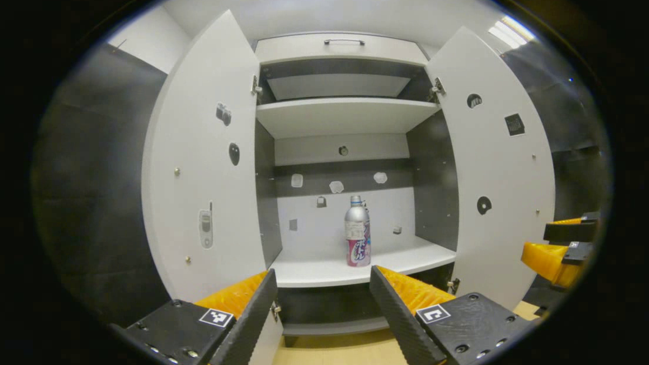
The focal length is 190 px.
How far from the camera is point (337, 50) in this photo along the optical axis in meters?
0.37

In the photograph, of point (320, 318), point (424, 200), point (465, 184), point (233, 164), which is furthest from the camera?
point (424, 200)

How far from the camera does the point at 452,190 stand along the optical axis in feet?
1.26

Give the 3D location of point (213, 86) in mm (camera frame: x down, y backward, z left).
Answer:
(-146, -185, 146)

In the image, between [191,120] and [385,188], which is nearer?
[191,120]

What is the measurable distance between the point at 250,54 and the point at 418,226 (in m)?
0.74

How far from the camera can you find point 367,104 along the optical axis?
405 mm

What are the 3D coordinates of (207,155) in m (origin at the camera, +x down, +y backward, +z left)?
(-0.037, -0.190, 0.138)

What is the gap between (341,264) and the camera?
17.10 inches

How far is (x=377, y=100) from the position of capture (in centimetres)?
39.5

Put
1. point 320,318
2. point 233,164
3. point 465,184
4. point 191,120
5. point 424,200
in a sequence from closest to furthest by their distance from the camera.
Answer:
point 191,120
point 233,164
point 465,184
point 320,318
point 424,200

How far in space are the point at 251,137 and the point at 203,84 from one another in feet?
0.59

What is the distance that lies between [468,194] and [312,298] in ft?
1.86

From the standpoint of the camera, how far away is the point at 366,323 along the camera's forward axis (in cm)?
35.0

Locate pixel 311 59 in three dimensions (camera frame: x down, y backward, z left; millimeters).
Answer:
(-353, -377, 31)

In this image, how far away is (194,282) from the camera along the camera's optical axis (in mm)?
124

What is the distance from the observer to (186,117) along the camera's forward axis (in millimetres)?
143

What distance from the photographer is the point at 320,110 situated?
43.0 cm

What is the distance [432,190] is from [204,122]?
1.840 ft

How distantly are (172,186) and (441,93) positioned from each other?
54.9cm

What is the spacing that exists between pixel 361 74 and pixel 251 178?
451 mm

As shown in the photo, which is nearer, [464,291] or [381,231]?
[464,291]

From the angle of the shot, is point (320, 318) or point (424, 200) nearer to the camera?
point (320, 318)
